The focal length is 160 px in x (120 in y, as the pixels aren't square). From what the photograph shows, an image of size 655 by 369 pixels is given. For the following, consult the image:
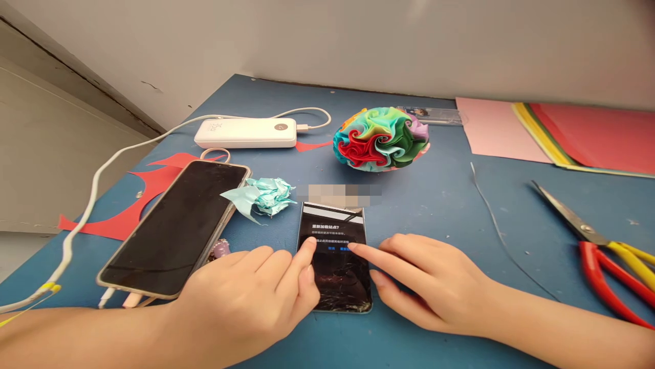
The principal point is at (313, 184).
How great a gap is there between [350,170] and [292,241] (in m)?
0.15

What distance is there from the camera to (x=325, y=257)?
6.62 inches

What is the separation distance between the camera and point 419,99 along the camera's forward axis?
1.175 feet

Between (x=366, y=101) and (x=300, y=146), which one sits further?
(x=366, y=101)

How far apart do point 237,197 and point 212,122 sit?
7.40 inches

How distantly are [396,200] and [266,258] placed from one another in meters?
0.18

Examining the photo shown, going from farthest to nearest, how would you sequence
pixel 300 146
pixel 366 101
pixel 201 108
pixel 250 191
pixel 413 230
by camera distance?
1. pixel 366 101
2. pixel 201 108
3. pixel 300 146
4. pixel 413 230
5. pixel 250 191

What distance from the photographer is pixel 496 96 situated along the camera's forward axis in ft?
1.13

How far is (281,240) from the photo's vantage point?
18.6 cm

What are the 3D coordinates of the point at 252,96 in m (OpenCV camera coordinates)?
(-0.131, -0.250, 0.346)

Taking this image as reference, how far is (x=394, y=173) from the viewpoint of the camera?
240mm

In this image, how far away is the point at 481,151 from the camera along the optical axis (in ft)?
0.89

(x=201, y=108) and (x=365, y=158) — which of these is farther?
(x=201, y=108)

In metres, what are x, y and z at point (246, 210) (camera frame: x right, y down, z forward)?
(-0.072, 0.036, 0.169)

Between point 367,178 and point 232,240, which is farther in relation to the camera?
point 367,178

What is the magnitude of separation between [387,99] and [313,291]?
0.46 metres

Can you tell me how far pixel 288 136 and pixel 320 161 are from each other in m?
0.07

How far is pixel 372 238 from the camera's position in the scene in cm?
18.9

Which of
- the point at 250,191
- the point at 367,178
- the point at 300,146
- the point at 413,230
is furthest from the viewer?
the point at 300,146

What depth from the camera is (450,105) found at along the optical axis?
1.130 ft

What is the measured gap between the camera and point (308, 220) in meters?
0.19

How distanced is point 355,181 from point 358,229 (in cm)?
8.8

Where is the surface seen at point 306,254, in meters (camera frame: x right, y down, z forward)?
(-0.007, 0.083, 0.145)
